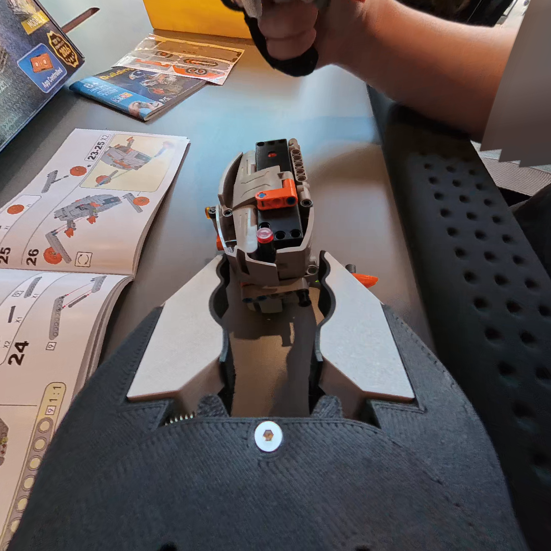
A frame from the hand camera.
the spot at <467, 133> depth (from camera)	0.268 m
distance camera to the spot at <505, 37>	0.217 m
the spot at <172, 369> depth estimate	0.068 m
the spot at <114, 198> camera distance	0.208 m
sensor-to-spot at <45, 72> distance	0.247 m
